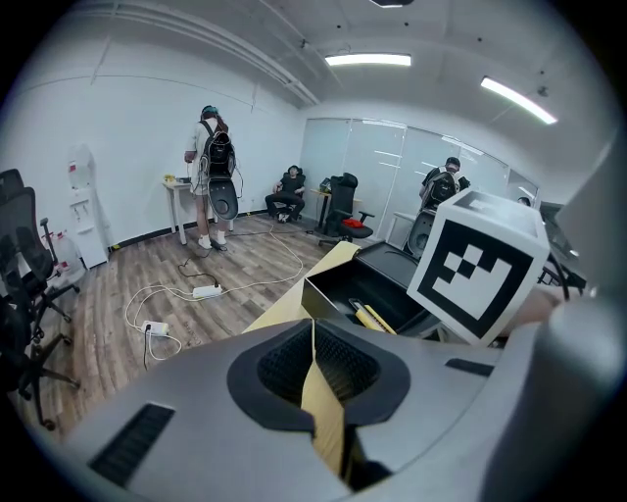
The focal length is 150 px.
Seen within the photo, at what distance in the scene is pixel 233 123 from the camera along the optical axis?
1760mm

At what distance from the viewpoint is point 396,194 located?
247.9 centimetres

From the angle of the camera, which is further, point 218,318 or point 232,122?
point 232,122

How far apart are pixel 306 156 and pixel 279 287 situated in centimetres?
307.5

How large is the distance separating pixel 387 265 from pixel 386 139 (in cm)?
312.2

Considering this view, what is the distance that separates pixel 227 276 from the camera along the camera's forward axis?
1.203 metres

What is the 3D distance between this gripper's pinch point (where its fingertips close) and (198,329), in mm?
1041

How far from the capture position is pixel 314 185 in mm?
3197

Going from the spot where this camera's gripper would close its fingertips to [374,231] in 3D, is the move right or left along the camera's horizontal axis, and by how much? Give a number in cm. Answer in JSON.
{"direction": "right", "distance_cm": 126.6}

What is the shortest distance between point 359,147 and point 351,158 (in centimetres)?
26.4

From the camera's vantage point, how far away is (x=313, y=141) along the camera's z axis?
2.865m

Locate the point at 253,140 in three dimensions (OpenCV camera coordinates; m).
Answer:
(-1.055, -1.935, 2.180)

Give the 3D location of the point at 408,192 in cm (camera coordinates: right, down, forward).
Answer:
(175.6, -105.2, 236.4)

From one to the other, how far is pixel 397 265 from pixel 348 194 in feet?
6.064

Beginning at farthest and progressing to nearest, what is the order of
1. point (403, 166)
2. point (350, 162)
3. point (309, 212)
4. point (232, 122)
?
point (309, 212) > point (350, 162) > point (403, 166) > point (232, 122)

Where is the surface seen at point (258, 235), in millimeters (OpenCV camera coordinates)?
(-791, -200, 2068)

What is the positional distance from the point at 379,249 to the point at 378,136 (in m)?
3.106

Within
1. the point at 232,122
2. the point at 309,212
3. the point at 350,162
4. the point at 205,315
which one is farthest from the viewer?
the point at 309,212

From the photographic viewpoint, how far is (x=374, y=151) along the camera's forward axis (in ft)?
7.858

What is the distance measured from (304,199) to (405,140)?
2.424 metres

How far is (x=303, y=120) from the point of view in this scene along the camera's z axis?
9.068 feet

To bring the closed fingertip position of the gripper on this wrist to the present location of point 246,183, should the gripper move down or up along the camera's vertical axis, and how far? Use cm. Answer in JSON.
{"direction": "up", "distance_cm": 126.6}

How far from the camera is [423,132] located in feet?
6.111

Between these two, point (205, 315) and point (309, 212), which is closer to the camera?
point (205, 315)

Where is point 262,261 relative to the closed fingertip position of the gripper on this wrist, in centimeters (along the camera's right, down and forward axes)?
(-54.6, 7.1, 141.2)

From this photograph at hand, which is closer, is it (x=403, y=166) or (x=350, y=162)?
(x=403, y=166)

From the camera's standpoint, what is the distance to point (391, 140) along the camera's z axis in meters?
2.186
